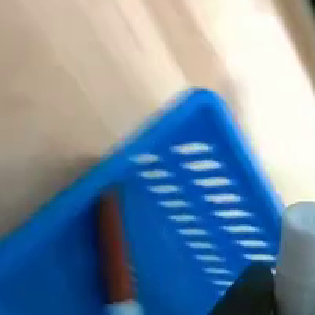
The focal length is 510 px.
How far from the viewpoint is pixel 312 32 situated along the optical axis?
266 mm

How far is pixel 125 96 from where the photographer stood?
20.4 centimetres

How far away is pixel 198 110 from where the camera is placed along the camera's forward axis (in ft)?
0.501

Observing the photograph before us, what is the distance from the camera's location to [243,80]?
9.36 inches

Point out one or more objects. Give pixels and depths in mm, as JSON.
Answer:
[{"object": "white-capped blue marker", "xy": [301, 253], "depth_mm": 79}]

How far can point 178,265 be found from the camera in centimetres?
20.7

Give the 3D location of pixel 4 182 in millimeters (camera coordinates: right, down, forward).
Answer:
(-49, 9, 178)

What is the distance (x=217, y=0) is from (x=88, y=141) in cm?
8.9

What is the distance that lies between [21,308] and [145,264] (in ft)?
0.158

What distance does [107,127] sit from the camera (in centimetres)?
19.9

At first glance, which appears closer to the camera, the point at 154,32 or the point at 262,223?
the point at 262,223

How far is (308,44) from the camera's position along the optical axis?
0.864 feet

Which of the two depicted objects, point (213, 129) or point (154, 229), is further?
point (154, 229)

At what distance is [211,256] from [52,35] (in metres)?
0.100

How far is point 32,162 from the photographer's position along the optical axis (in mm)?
183

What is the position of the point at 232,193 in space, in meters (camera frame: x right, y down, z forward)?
(0.026, 0.012, 0.173)

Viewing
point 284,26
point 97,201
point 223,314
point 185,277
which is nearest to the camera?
point 223,314
